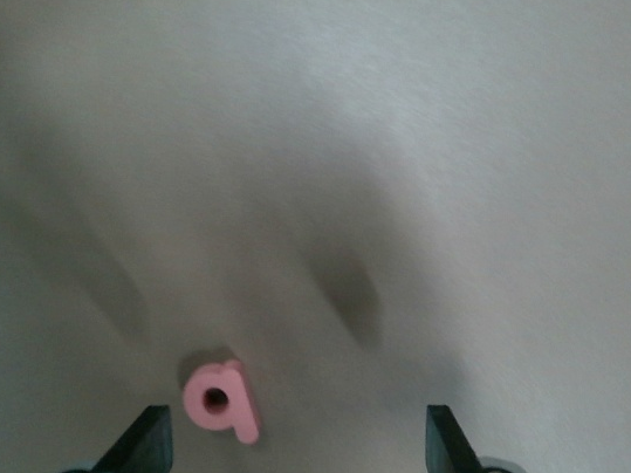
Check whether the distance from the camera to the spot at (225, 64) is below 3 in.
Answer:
no
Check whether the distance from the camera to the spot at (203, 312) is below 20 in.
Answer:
yes
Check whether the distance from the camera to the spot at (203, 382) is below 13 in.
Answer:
yes
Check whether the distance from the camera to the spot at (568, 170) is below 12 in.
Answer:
yes
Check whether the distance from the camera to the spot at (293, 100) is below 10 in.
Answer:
yes
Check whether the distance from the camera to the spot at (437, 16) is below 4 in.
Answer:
no
